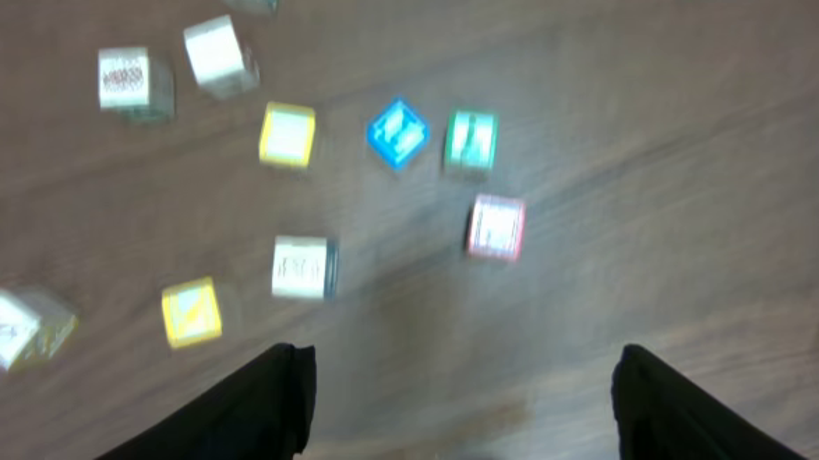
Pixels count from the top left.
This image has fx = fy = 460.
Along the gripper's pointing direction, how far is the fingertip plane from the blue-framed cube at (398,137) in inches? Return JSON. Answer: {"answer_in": 7.7}
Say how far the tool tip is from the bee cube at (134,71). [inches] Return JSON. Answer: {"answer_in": 11.4}
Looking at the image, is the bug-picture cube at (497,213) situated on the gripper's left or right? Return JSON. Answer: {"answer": "right"}
